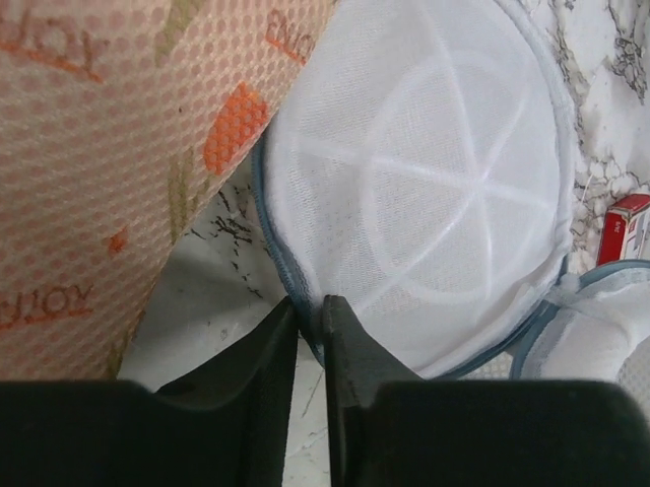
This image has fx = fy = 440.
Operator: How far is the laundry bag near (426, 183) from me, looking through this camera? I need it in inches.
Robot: 6.3 in
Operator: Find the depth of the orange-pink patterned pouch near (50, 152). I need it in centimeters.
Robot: 7.0 cm
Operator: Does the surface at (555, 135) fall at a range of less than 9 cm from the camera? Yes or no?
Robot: no
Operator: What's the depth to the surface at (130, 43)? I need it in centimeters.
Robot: 7.0 cm
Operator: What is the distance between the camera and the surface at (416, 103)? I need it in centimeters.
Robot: 15.3 cm
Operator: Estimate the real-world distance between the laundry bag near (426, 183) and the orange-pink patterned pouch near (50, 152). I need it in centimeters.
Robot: 12.0 cm
